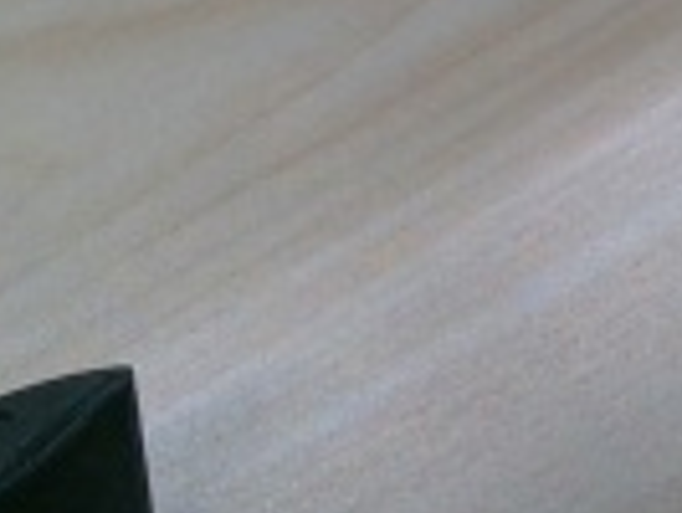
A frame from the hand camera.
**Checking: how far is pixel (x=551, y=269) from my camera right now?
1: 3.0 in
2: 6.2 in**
2

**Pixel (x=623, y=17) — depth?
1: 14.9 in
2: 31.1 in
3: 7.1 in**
3

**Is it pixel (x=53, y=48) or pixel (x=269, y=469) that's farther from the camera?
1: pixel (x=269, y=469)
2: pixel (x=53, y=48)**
2

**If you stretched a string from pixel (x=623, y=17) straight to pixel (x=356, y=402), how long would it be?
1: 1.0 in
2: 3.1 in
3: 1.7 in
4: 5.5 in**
2

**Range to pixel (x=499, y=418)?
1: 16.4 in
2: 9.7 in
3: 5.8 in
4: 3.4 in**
3

